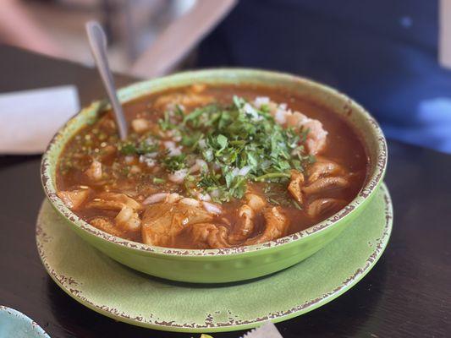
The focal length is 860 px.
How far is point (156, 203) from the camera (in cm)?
56.4
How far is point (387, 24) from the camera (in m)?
0.903
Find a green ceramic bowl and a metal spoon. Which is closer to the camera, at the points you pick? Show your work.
Green ceramic bowl: pixel (224, 256), depth ≈ 49.0 cm
Metal spoon: pixel (106, 72), depth ≈ 66.4 cm
Comparison: 49.0 < 66.4
Answer: green ceramic bowl
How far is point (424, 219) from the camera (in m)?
0.609
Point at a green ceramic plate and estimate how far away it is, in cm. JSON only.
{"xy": [211, 299], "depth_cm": 52.3}
